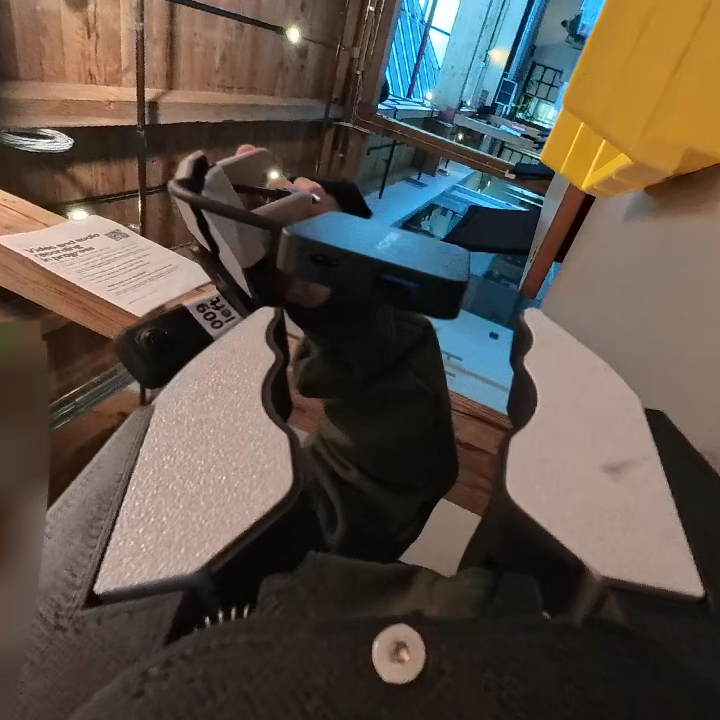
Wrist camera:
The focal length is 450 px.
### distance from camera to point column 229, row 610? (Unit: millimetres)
71 millimetres

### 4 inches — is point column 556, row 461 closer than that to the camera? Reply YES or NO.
YES

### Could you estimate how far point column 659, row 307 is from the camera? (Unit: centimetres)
25.6 centimetres

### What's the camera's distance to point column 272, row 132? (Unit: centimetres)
461.6 centimetres

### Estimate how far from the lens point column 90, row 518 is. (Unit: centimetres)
7.4 centimetres

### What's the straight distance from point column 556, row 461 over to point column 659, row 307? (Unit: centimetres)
23.7 centimetres

